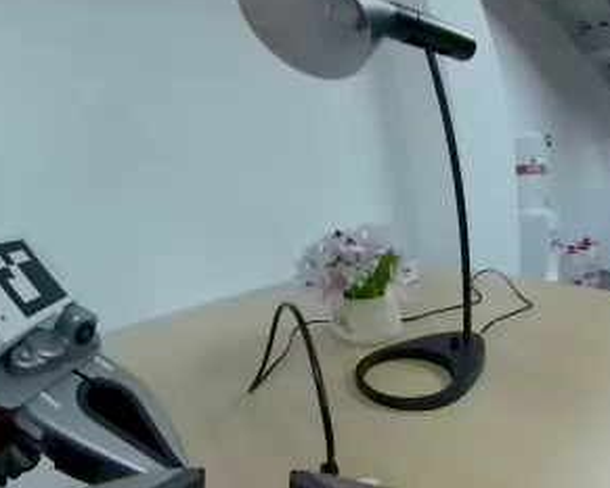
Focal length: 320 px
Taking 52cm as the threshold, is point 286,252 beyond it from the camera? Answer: yes
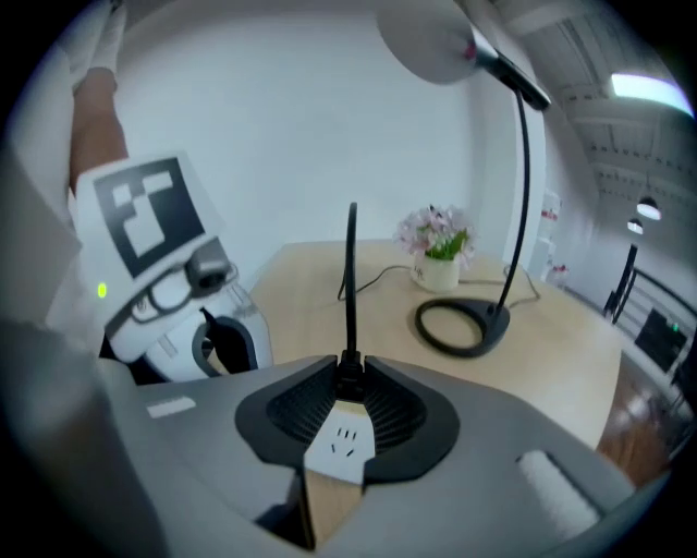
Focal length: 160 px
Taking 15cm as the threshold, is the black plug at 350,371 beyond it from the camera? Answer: no
